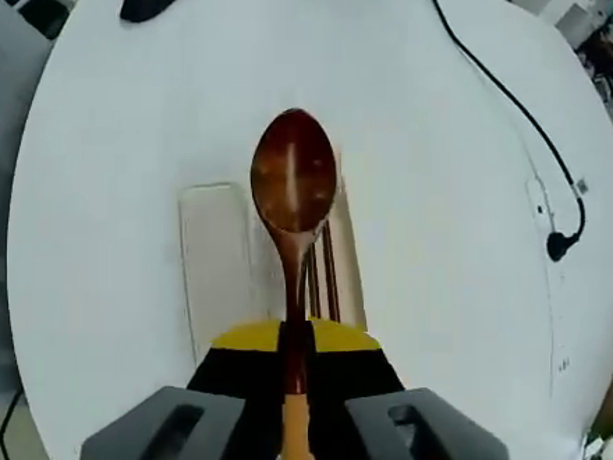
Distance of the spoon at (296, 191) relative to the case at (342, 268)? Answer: About 9.4 cm.
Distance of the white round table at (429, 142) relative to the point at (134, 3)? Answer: About 37.5 cm.
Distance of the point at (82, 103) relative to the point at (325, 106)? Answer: About 25.0 cm.
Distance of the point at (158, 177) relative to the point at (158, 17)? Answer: About 21.8 cm.
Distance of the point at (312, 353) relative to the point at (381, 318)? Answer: About 15.3 cm.
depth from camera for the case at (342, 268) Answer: About 21.0 cm.
